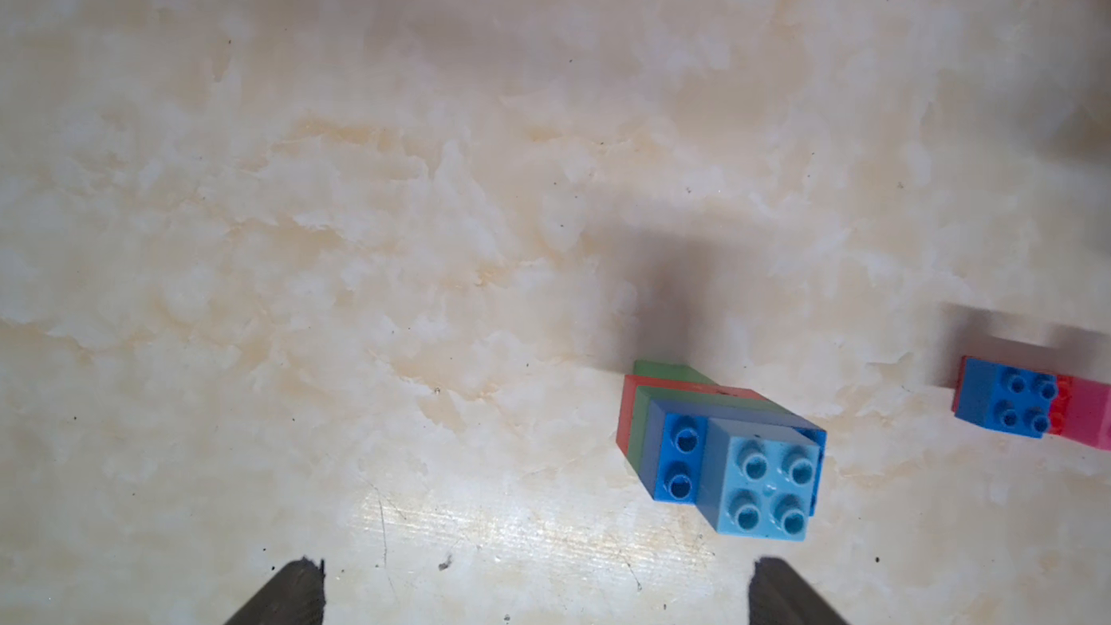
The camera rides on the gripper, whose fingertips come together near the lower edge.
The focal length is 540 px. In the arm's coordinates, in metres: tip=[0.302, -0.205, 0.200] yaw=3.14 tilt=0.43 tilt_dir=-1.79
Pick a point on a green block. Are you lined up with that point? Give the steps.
Green block: at (648, 395)
Where the gripper would land: (491, 380)
Gap right in the image ≈ 0.061 m
Gap up in the image ≈ 0.006 m (measured in the arm's xy plane; from this camera angle, the point appears below the landing spot)
Image right, in the arm's axes = (cos(yaw), sin(yaw)) = (cos(3.14), sin(3.14)) = (-1.000, 0.002)
Image up, in the arm's axes = (-sin(yaw), cos(yaw)) = (-0.002, -1.000)
Move = gap right × image right + gap up × image up = 0.061 × (-1.000, 0.002) + 0.006 × (-0.002, -1.000) = (-0.061, -0.006) m
New position = tip + move = (0.302, -0.205) + (-0.061, -0.006) = (0.241, -0.211) m
Distance to move = √((-0.061)² + (-0.006)²) = 0.061 m
Lined up (within 0.02 m)? 0.061 ≥ 0.02, so no
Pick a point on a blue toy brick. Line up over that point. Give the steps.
Blue toy brick: at (1004, 395)
Where the gripper would land: (491, 380)
Gap right in the image ≈ 0.257 m
Gap up in the image ≈ -0.007 m
Image right, in the arm's axes = (cos(yaw), sin(yaw)) = (cos(3.14), sin(3.14)) = (-1.000, 0.002)
Image up, in the arm's axes = (-sin(yaw), cos(yaw)) = (-0.002, -1.000)
Move = gap right × image right + gap up × image up = 0.257 × (-1.000, 0.002) + (-0.007) × (-0.002, -1.000) = (-0.257, 0.008) m
New position = tip + move = (0.302, -0.205) + (-0.257, 0.008) = (0.045, -0.197) m
Distance to move = √((-0.257)² + 0.008²) = 0.257 m
Lined up before the move (within 0.02 m)? 0.257 ≥ 0.02, so no
